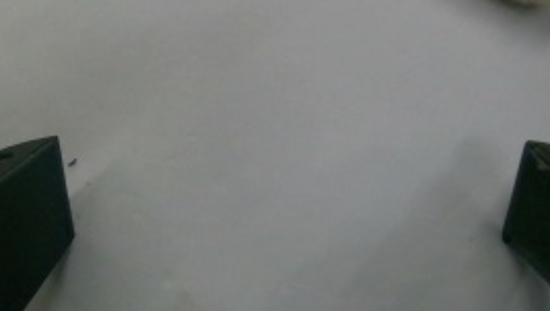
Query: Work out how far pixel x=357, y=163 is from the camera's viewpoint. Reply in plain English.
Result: In this image, the depth of pixel x=357, y=163 is roughly 105 millimetres.
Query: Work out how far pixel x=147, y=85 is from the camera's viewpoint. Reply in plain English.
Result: In this image, the depth of pixel x=147, y=85 is roughly 112 millimetres.
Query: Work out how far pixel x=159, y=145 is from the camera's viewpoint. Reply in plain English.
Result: In this image, the depth of pixel x=159, y=145 is roughly 105 millimetres.
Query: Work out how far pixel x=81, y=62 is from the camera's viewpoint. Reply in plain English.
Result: In this image, the depth of pixel x=81, y=62 is roughly 114 millimetres.
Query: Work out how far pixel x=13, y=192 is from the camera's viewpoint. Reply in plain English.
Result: In this image, the depth of pixel x=13, y=192 is roughly 68 millimetres.
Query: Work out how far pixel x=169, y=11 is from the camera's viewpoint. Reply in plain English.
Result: In this image, the depth of pixel x=169, y=11 is roughly 123 millimetres.
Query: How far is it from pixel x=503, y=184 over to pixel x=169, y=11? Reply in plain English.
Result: The real-world distance between pixel x=503, y=184 and pixel x=169, y=11 is approximately 96 millimetres.
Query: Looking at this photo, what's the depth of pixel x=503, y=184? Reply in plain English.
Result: The depth at pixel x=503, y=184 is 105 millimetres.
